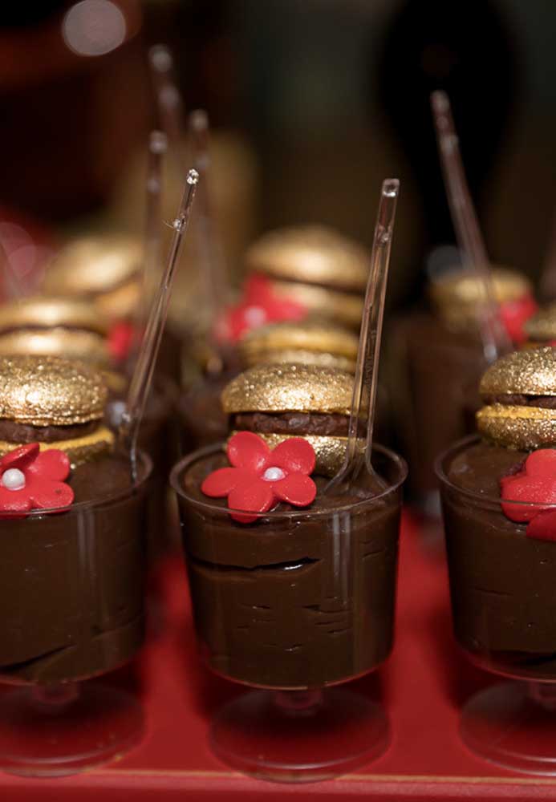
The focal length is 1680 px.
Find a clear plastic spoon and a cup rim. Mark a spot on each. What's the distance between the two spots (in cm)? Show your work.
Clear plastic spoon: at (370, 346), depth ≈ 35.5 cm
Cup rim: at (282, 513), depth ≈ 33.9 cm
Gap in the image plane ≈ 3.9 cm
Depth gap = 35.5 - 33.9 = 1.6 cm
Distance = sqrt(gap in the image plane^2 + depth gap^2) = sqrt(3.9^2 + 1.6^2) = 4.2 cm
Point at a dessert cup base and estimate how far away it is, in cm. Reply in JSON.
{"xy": [300, 734], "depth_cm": 37.5}
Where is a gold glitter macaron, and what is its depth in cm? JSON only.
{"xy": [296, 399], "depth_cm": 35.8}
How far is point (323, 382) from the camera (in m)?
0.361
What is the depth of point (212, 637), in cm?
35.6
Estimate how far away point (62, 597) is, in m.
0.350
